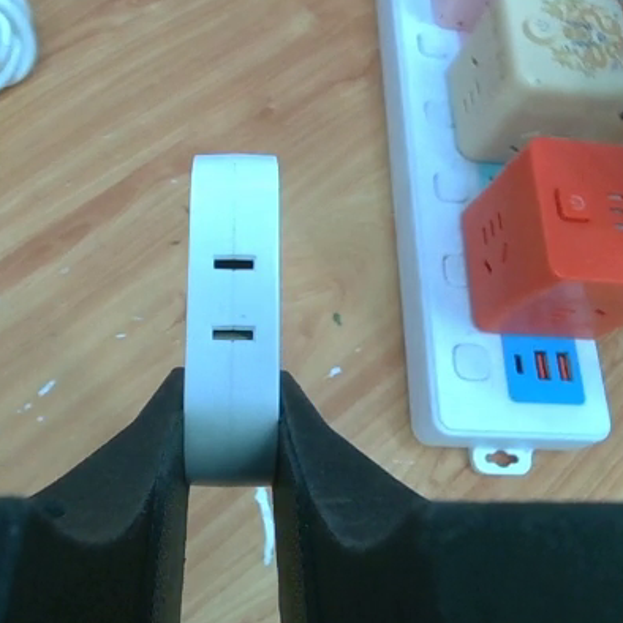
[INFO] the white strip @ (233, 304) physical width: 1.6cm
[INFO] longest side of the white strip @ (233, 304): 5.9cm
